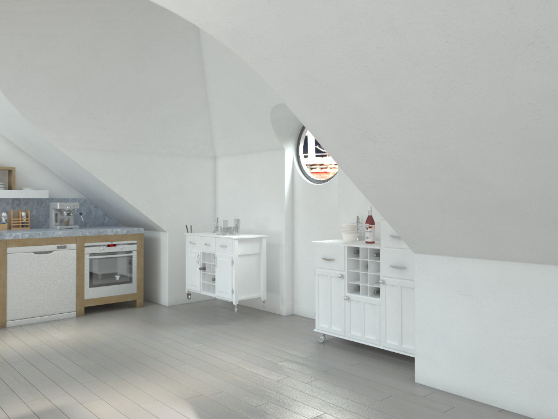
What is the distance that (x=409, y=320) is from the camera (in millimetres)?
3883

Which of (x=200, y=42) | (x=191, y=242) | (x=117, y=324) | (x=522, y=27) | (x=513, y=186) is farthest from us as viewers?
(x=191, y=242)

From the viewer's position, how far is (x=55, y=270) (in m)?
5.56

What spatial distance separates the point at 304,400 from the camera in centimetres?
329

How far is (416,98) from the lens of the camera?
2260 mm

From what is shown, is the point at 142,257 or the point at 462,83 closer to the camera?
the point at 462,83

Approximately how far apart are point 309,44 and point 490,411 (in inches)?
95.4

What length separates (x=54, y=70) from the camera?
4.68 meters

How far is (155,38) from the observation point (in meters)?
4.71

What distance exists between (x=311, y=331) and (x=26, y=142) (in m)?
3.84

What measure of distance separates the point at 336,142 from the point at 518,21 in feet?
4.20

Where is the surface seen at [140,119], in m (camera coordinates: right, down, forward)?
(-1.55, -1.00, 5.66)

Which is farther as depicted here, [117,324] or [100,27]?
[117,324]

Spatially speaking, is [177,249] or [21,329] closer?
[21,329]

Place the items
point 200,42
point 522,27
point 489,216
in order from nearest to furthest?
point 522,27 < point 489,216 < point 200,42

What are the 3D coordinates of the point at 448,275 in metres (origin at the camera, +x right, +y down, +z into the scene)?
(1.13, 0.44, 3.40)

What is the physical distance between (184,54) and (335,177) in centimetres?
198

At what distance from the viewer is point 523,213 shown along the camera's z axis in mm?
2613

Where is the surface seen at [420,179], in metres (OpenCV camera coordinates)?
(0.78, -0.16, 2.79)

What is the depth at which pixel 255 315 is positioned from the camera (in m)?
5.75

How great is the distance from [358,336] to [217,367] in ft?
3.90

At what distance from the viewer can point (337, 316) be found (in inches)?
175

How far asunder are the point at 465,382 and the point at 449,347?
23 centimetres
